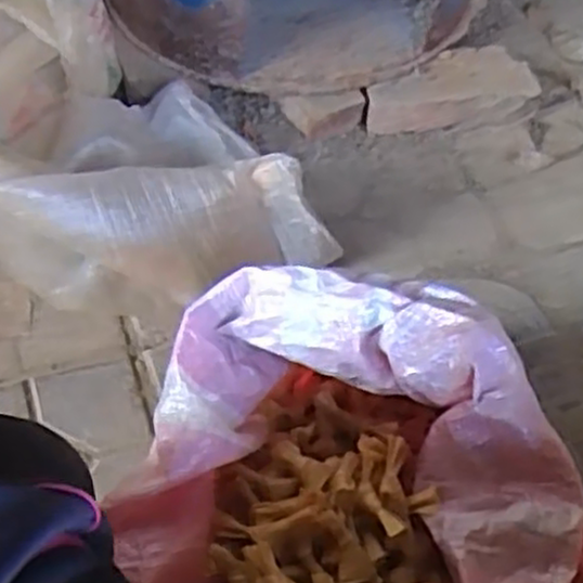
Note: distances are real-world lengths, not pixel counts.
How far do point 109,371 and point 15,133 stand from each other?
33.6 centimetres

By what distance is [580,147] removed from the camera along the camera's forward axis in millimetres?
1178

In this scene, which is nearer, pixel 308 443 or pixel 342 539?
pixel 342 539

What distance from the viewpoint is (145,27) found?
3.772 ft

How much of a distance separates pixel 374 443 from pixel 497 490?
93mm

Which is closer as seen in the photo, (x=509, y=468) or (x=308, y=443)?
(x=509, y=468)

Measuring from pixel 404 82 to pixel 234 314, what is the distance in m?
0.656

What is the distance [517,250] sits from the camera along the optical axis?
1.066m

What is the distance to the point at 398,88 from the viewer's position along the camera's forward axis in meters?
1.166

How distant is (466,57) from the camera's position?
46.67 inches

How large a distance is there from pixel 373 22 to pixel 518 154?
0.901 feet

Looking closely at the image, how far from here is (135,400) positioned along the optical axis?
2.905 feet

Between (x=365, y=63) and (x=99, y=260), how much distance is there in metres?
0.482

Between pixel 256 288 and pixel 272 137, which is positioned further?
pixel 272 137

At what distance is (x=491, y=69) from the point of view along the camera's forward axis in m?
1.179

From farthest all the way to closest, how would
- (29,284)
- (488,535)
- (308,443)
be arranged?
1. (29,284)
2. (308,443)
3. (488,535)

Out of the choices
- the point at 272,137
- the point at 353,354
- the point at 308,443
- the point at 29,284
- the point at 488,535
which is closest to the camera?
the point at 488,535

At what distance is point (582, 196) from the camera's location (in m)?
1.125

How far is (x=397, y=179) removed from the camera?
1133mm

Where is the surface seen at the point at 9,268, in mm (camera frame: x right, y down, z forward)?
(-339, -28, 965)

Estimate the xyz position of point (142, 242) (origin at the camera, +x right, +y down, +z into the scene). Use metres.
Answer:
(-0.162, -0.052, 0.882)

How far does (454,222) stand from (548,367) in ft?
0.753

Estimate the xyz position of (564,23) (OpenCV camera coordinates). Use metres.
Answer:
(0.407, -0.402, 1.317)
